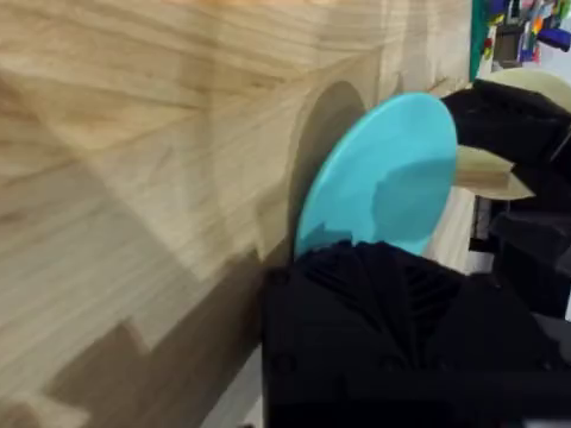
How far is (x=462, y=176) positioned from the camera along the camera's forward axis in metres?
0.403

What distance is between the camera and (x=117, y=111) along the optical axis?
0.309 feet

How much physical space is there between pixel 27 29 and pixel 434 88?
39.0cm

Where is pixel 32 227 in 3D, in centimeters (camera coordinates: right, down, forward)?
(-4.9, 0.3, 8.0)

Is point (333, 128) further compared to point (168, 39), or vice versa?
point (333, 128)

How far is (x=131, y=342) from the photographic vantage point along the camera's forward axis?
108 millimetres

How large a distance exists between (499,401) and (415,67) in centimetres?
28.2

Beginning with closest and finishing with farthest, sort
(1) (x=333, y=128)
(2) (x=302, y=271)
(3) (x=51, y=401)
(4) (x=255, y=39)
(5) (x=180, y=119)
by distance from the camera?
(3) (x=51, y=401) → (5) (x=180, y=119) → (4) (x=255, y=39) → (2) (x=302, y=271) → (1) (x=333, y=128)

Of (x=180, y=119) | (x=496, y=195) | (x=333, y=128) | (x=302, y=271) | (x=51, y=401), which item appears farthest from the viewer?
(x=496, y=195)

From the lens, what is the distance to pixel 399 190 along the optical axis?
0.676 feet

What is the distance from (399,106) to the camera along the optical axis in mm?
184

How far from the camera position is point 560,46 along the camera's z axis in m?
2.001

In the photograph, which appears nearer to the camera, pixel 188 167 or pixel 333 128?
pixel 188 167

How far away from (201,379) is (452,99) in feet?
0.741

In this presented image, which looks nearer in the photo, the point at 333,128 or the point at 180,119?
the point at 180,119

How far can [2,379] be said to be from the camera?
0.079 meters

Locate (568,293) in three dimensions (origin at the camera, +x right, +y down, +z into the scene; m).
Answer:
(1.354, 0.381, 2.194)

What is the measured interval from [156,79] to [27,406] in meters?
0.077

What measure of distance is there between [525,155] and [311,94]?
0.175 m

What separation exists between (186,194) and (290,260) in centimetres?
6.5

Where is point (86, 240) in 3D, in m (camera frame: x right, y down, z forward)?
(-0.043, 0.006, 0.091)

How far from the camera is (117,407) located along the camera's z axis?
0.106m

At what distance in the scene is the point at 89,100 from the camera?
8.7 cm
